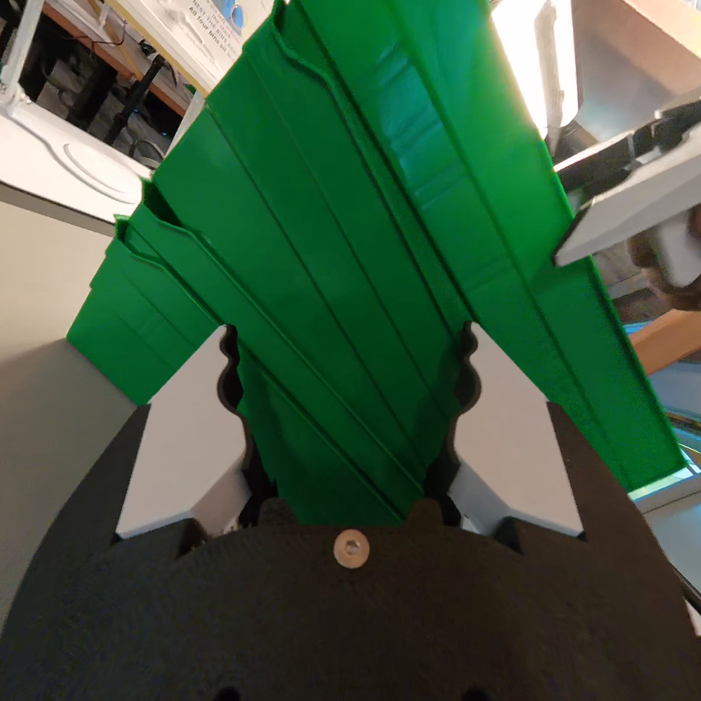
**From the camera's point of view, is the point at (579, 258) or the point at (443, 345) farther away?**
The point at (443, 345).

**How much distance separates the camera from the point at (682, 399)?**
329.6 cm.

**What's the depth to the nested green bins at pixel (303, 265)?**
14.5 cm.

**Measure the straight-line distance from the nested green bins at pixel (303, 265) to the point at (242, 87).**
7.4 cm.

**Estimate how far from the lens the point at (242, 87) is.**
12.1 cm.

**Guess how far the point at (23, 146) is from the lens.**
27.2 cm.

